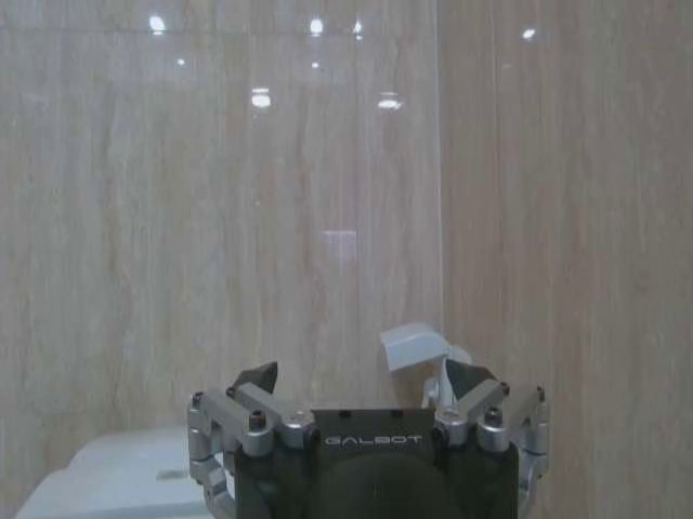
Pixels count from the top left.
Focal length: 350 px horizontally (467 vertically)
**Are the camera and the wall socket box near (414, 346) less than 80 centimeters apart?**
yes

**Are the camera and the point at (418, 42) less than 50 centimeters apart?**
no

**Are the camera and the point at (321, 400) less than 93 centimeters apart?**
yes

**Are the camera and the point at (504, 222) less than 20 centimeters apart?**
no

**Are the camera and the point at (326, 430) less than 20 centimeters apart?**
yes

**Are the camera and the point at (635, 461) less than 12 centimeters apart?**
no

